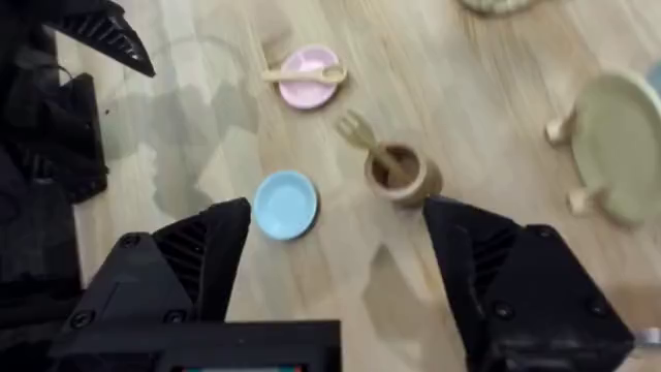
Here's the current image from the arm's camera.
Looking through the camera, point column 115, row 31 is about 31.1 cm away.
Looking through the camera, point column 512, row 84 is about 37.6 cm away.
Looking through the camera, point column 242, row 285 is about 44.3 cm away.
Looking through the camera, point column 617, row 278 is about 32.0 cm away.
